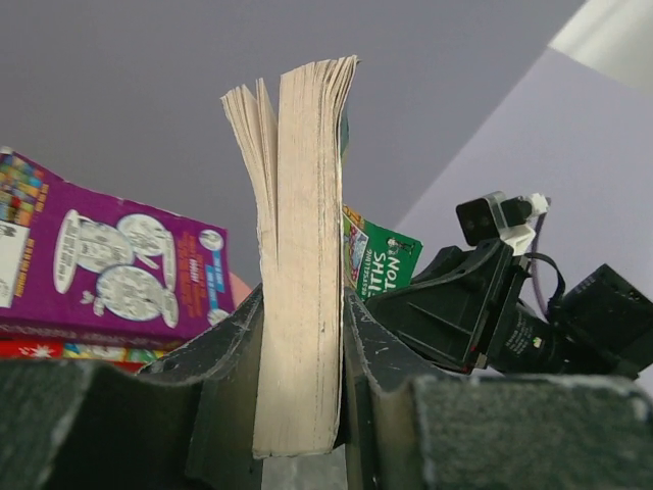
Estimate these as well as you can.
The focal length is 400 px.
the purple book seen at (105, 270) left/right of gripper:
left
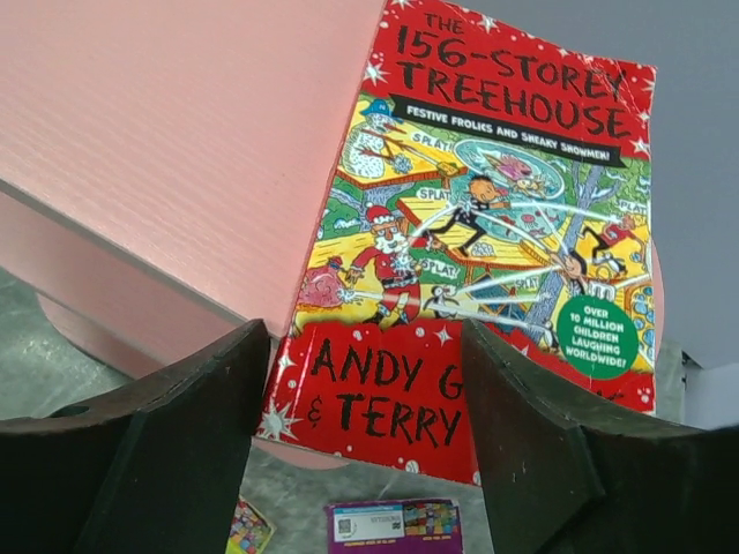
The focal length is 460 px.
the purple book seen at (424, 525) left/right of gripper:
right
